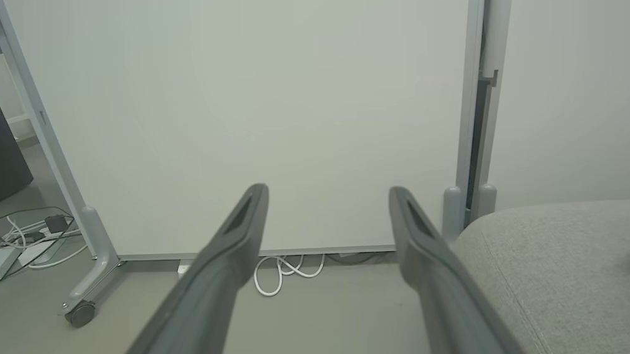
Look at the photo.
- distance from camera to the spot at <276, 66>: 64.6 cm
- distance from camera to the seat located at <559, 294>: 27.2 cm
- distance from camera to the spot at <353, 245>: 81.6 cm
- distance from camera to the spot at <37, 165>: 215.7 cm
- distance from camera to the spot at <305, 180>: 74.9 cm
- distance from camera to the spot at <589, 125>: 61.5 cm
